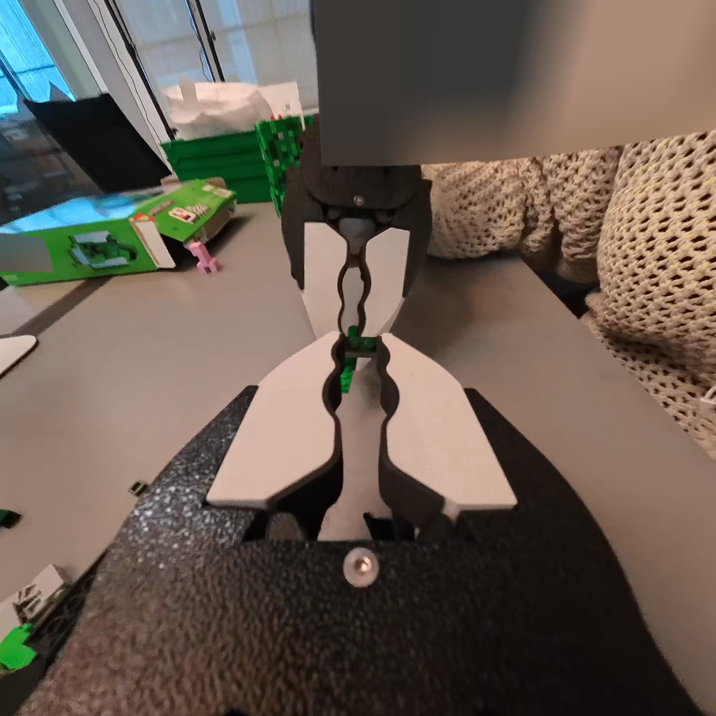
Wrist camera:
Give me the depth of the built green block seen at (279, 155).
About 46.9 cm.
How far is the point at (68, 13) from where the picture was taken?
About 268.5 cm.
Do you think the grey table seen at (155, 348) or the green set box seen at (97, 240) is closer to the camera?
The grey table.
